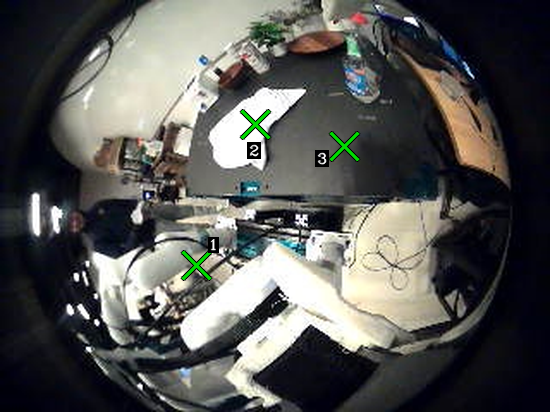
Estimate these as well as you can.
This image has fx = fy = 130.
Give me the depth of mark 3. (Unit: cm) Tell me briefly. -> Mark 3 sits about 29.7 cm away.
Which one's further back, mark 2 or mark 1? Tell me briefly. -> It's mark 1.
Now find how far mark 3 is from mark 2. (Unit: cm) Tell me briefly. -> Looks like 29.3 cm.
